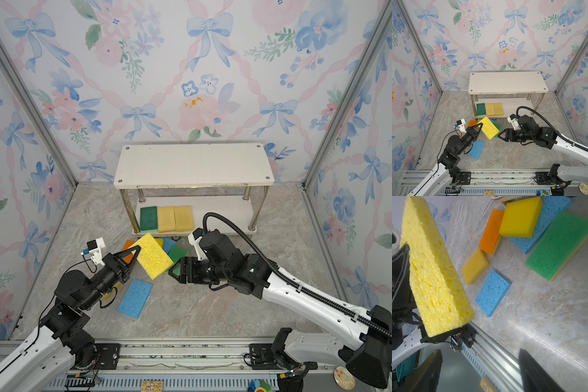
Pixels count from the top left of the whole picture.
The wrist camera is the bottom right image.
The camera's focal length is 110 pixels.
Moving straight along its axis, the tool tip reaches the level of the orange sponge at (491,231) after 32 cm.
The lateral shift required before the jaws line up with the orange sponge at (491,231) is 4 cm right.
